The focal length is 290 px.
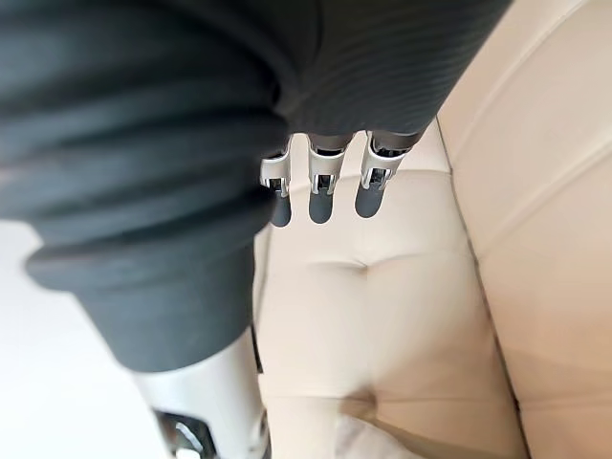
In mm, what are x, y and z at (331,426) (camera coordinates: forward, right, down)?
(401, 46, 257)

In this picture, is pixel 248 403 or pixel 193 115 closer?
pixel 193 115

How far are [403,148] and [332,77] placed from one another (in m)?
0.06

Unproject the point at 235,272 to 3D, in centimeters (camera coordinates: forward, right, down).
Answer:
(7.1, -1.5, 0.8)

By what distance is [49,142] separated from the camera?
0.05 metres

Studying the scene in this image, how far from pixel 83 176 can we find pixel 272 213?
37mm

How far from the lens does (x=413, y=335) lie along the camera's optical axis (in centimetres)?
43.1

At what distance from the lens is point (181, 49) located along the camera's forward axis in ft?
0.15

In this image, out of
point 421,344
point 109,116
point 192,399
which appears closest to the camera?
point 109,116

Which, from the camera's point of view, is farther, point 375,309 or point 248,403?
point 375,309

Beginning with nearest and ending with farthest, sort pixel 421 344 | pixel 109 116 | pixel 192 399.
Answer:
pixel 109 116
pixel 192 399
pixel 421 344

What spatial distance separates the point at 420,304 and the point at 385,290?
0.06m

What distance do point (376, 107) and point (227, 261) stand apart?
0.190ft

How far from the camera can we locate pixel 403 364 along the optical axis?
0.41 metres

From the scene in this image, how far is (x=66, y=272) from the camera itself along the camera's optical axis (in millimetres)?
56

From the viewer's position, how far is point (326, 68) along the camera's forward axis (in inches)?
2.53

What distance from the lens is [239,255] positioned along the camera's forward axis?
0.229ft

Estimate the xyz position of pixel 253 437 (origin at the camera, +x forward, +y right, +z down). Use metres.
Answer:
(0.089, -0.014, 0.061)

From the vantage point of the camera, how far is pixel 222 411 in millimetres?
81

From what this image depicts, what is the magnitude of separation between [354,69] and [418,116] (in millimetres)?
30

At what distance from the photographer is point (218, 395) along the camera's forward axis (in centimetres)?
7.9

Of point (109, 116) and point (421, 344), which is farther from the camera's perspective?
point (421, 344)

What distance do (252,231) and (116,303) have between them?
0.03 meters
